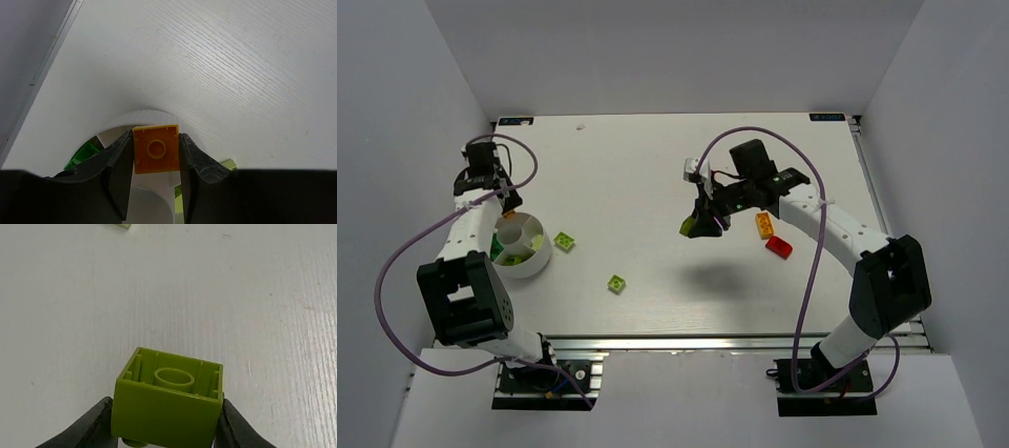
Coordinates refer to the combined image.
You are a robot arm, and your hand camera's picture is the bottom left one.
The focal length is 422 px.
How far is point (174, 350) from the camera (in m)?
0.319
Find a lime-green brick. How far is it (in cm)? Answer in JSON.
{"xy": [169, 394], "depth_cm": 12.1}
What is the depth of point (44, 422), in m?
0.331
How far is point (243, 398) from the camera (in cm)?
30.5
